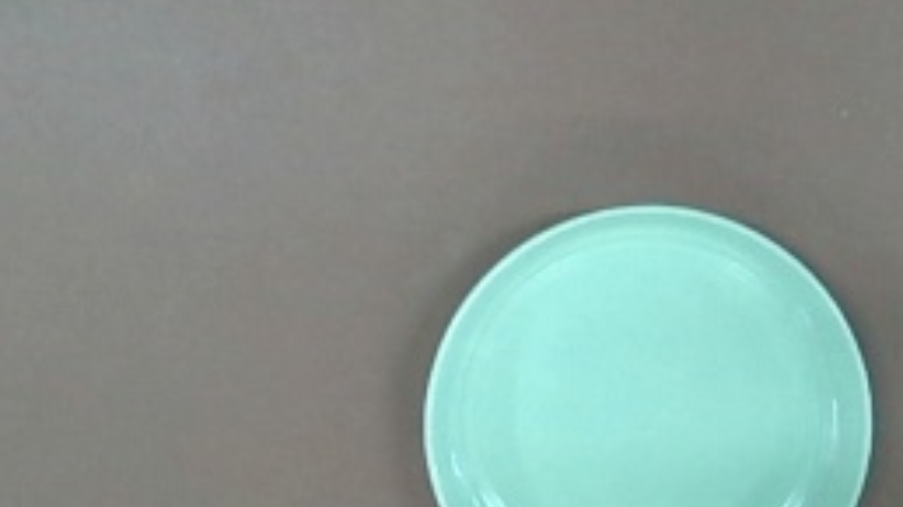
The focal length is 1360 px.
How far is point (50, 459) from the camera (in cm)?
63.6
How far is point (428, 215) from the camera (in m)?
0.62
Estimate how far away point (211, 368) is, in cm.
63.1
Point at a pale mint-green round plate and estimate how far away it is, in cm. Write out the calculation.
Position in the image: (649, 393)
Endpoints: (425, 424), (869, 424)
Size in the image = 869 - 425 = 444 px
True size ~ 19.9 cm
Distance from the camera = focal length * true size / size in the image = 1360 * 19.9 / 444 = 61.0 cm
